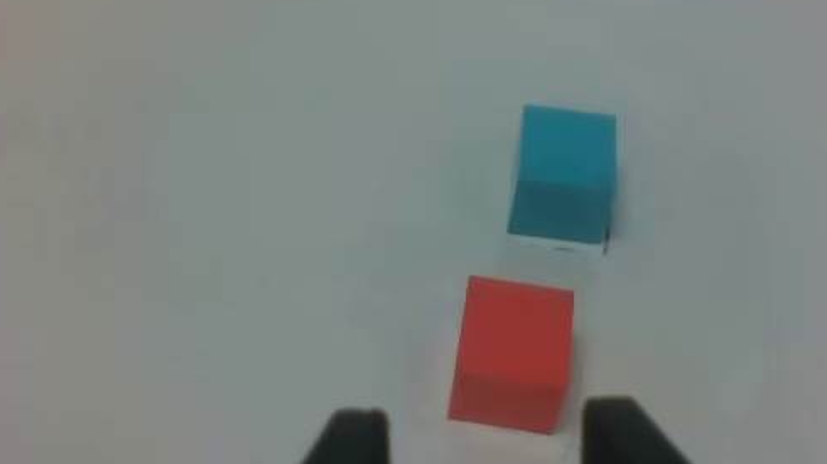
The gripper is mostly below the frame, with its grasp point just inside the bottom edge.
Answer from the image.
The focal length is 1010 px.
closer to fingertips, the blue block at pixel (567, 167) vs the red block at pixel (512, 378):
the red block
